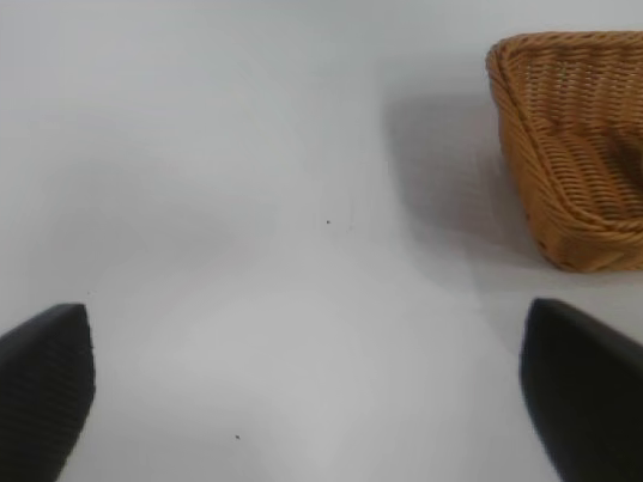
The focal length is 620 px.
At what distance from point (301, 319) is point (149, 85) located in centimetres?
27.9

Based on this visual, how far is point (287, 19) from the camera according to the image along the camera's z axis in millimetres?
623

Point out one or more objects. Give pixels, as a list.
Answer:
- basket (577, 202)

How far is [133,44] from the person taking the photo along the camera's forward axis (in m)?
0.59

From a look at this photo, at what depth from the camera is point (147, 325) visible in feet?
1.33

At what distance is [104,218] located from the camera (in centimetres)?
45.8

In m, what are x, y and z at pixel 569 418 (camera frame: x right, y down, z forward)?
(0.042, 0.030, 0.109)

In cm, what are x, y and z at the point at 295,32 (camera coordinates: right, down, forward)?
(-2.6, -20.7, 60.8)

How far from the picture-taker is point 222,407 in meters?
0.37

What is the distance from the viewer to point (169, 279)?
427mm

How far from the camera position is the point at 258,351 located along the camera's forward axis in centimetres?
39.5

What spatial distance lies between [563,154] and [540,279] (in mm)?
115

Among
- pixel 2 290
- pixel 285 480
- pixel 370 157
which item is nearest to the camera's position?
pixel 285 480

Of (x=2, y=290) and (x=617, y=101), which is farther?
(x=617, y=101)

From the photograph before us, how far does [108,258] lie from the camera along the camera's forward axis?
1.428 ft

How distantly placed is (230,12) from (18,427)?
595 mm

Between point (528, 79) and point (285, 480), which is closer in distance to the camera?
point (285, 480)

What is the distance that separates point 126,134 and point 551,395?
18.21 inches
